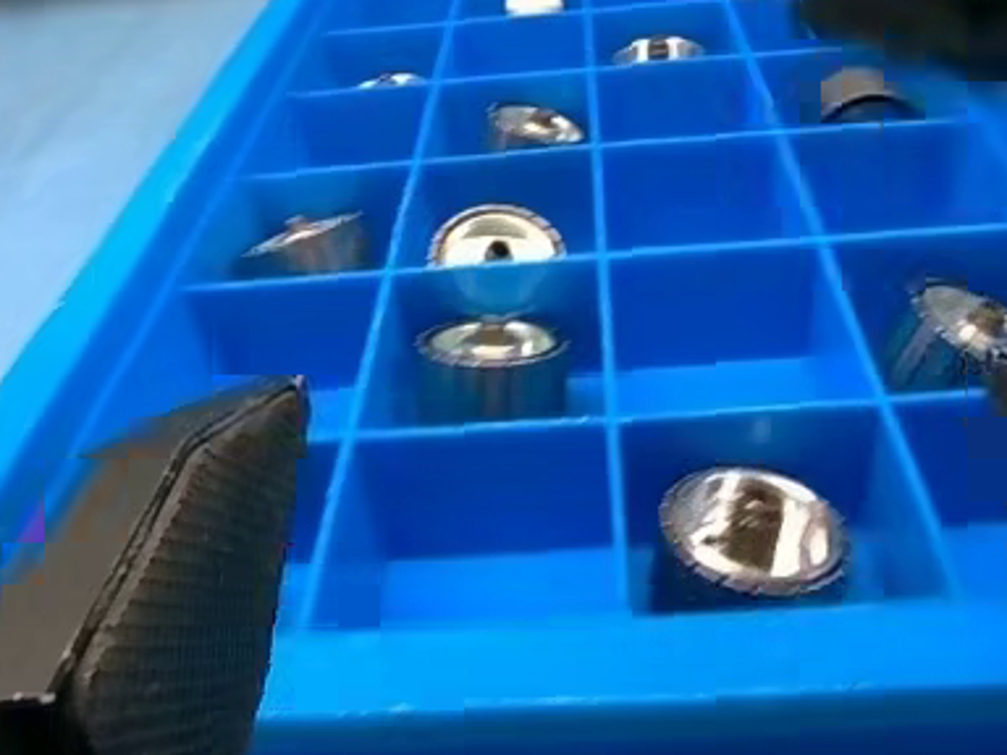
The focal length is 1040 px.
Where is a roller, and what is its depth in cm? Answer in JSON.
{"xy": [748, 525], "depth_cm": 19.1}
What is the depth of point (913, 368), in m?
0.23
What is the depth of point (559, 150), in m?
0.28
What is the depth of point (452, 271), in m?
0.25
